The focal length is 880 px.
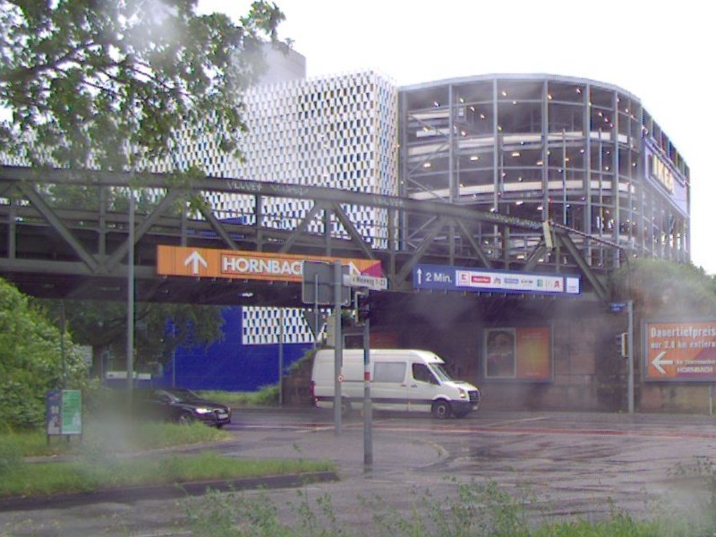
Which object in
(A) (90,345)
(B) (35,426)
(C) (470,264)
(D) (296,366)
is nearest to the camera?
(B) (35,426)

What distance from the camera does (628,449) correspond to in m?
17.2

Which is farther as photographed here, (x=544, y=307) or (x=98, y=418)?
(x=544, y=307)

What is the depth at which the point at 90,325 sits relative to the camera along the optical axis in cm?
6501

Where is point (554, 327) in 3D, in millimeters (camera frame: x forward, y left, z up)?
(42599, -9712, -2758)

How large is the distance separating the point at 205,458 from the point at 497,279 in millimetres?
27212

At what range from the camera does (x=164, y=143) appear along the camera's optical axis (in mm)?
14407

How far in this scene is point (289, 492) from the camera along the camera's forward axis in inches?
533

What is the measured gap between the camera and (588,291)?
41844 millimetres

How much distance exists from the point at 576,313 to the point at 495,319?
4.09 m

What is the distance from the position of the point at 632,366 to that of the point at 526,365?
5.14 m

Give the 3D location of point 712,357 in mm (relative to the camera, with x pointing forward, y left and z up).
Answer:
(38404, -16087, -3827)

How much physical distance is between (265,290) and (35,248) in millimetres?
12203

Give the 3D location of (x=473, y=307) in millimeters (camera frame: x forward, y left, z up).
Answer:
(46358, -6183, -2029)

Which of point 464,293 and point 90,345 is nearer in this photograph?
point 464,293

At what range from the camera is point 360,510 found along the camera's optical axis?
53.9ft

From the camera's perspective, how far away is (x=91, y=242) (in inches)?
1314

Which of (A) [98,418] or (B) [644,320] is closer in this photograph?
(A) [98,418]

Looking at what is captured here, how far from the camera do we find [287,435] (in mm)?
20026

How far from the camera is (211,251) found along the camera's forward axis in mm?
33828

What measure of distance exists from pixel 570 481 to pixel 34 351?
18031 mm

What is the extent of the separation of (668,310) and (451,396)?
13.3 metres

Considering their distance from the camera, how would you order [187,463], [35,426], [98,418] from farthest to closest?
[98,418]
[35,426]
[187,463]
